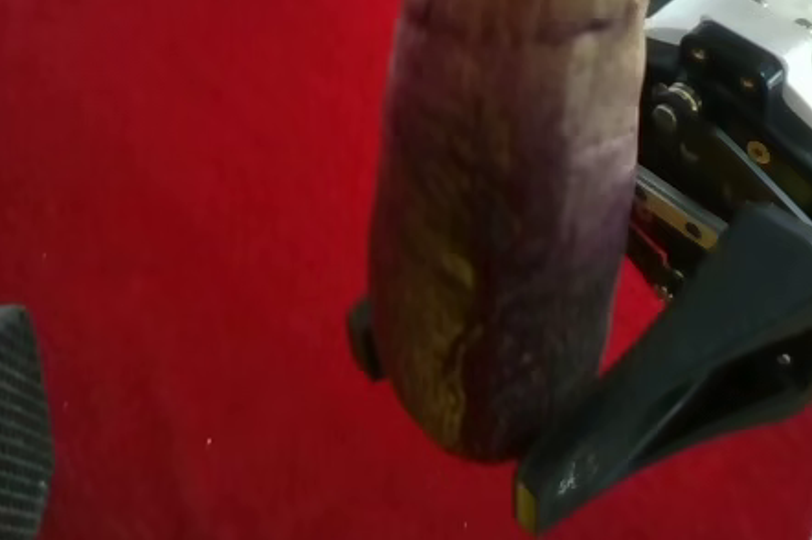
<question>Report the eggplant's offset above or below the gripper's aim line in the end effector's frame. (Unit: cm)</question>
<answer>up: 1.1</answer>
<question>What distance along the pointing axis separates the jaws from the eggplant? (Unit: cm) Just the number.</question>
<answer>4.1</answer>
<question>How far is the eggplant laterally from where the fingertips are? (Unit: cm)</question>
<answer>right: 0.8</answer>
